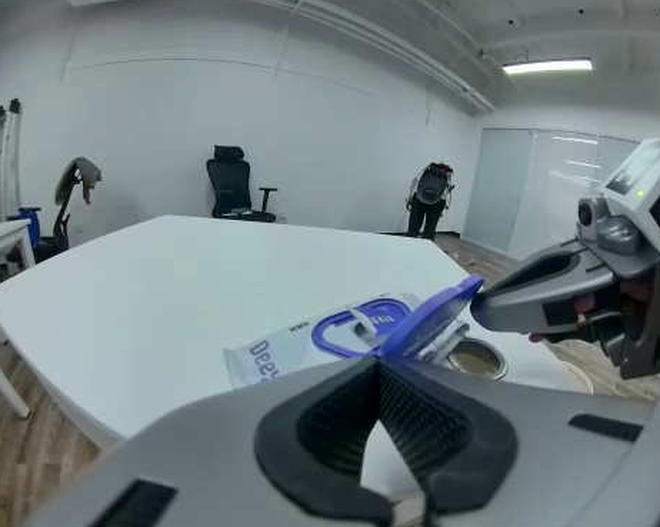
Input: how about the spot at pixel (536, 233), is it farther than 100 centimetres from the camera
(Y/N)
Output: Y
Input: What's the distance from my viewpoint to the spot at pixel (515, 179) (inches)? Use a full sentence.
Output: The distance from the camera to the spot at pixel (515, 179) is 111.3 inches.
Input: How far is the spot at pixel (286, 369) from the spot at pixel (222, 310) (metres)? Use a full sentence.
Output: The actual distance between the spot at pixel (286, 369) and the spot at pixel (222, 310) is close to 0.140 metres.
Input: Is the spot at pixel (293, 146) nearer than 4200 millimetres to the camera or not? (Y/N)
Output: Y
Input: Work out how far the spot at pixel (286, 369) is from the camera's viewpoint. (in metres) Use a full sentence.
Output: In camera coordinates, the spot at pixel (286, 369) has a depth of 0.158 metres.
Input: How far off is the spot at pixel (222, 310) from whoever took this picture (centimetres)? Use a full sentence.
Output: From the lens, the spot at pixel (222, 310) is about 25.7 centimetres away.
